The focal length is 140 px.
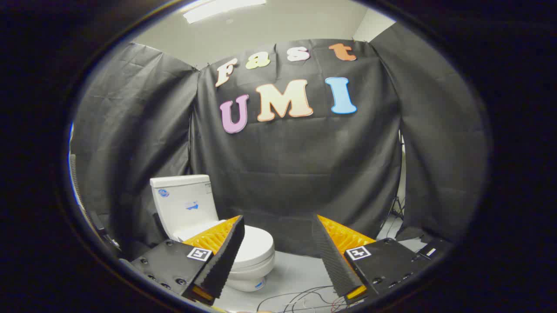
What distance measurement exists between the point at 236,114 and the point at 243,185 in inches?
22.52

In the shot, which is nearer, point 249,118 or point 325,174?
point 325,174

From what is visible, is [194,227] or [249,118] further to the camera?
[249,118]

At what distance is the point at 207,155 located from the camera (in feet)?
3.337

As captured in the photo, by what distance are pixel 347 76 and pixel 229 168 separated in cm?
107.2

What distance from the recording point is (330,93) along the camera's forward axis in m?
0.711

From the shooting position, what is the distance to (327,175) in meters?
0.752

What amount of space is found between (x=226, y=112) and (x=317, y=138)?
0.682m

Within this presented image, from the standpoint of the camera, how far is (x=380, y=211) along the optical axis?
26.02 inches

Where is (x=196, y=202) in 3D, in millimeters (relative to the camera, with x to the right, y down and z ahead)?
(-440, 240, 622)

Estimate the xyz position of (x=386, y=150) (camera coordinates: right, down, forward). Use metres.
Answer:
(0.588, -0.077, 0.644)

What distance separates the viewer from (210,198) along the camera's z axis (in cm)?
72.8

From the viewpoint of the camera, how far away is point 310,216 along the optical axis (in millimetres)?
792

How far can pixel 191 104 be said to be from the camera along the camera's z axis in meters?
1.002

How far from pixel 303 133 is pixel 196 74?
1.369 meters

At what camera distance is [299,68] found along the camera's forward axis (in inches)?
29.67

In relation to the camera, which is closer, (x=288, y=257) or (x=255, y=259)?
(x=255, y=259)

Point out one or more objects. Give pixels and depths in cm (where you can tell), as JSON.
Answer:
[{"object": "white toilet", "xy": [244, 260], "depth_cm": 31.2}, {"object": "lid", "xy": [256, 243], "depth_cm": 41.4}, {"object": "tank", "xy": [185, 200], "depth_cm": 55.5}, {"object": "ceiling light", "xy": [222, 9]}, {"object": "pale floor", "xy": [291, 271]}, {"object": "tripod leg", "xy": [397, 207], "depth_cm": 73.1}]
